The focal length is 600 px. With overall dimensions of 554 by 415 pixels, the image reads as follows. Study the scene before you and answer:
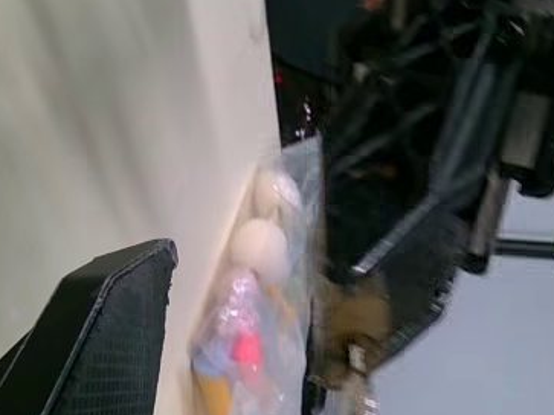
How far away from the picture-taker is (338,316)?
0.094 meters

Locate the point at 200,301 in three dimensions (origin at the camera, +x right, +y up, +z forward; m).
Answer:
(-0.050, -0.062, 0.395)

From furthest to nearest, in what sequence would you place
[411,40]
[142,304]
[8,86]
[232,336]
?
[232,336] → [8,86] → [411,40] → [142,304]

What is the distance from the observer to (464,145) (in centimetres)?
10.5

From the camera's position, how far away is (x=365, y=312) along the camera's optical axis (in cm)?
9.3

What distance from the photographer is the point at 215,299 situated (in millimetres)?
406

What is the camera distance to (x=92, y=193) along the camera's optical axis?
235 mm

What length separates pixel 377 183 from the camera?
3.89 inches

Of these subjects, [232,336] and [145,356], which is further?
[232,336]

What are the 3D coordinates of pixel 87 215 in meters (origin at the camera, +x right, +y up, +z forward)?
(-0.073, -0.003, 0.231)

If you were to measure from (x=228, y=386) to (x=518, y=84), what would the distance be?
0.295 meters

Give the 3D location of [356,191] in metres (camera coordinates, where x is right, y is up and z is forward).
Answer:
(0.013, 0.003, 0.098)

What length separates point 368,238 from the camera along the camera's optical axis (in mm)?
91

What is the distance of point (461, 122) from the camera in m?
0.106

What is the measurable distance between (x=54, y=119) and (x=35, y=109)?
0.035 feet

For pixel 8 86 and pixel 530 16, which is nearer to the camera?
pixel 530 16

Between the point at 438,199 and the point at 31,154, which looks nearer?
the point at 438,199

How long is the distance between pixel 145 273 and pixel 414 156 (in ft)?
0.156

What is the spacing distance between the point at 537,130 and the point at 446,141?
0.049 meters

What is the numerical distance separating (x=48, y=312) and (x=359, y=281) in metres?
0.043

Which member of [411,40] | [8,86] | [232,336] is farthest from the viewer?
[232,336]

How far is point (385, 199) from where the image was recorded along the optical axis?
0.097 meters
